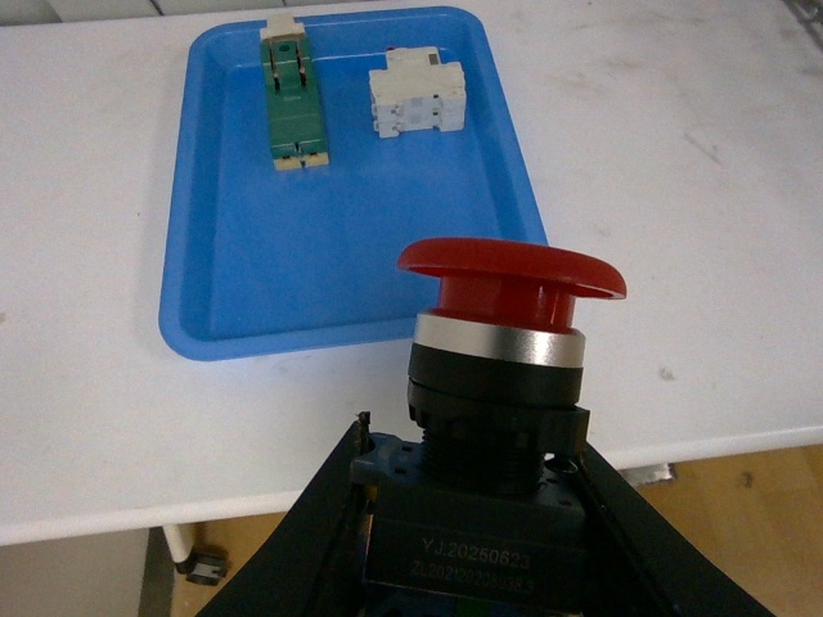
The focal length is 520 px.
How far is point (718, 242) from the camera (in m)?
0.392
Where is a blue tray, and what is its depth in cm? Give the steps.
Location: (280, 257)
Edge pixels: (172, 197), (521, 157)
Span in pixels = sqrt((521 - 172)^2 + (197 - 157)^2) = 351 px
Actual span ≈ 25.9 cm
Depth = focal length * actual span / span in pixels = 520 * 25.9 / 351 = 38.4 cm
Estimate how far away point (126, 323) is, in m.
0.361
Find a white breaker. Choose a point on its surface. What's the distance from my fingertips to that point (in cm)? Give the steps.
Where the fingertips would meet: at (456, 424), depth ≈ 10.2 cm
White breaker: at (418, 95), depth ≈ 40.6 cm
Forward = object depth - fingertip depth = 40.6 - 10.2 = 30.4 cm
Right of the fingertips ≈ -0.3 cm
Down from the fingertips ≈ -19.6 cm
Straight-line distance = sqrt(forward^2 + right^2 + down^2) = sqrt(30.4^2 + (-0.3)^2 + (-19.6)^2) = 36.2 cm
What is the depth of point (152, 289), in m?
0.373
